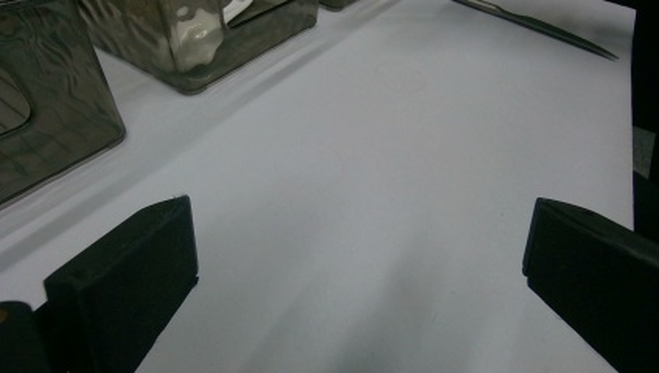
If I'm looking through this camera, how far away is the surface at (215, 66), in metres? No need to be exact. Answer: 0.22 m
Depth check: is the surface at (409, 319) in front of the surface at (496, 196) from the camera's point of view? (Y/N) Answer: Y
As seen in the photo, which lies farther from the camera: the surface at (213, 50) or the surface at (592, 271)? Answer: The surface at (213, 50)
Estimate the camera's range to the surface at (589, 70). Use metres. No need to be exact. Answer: 0.31 m
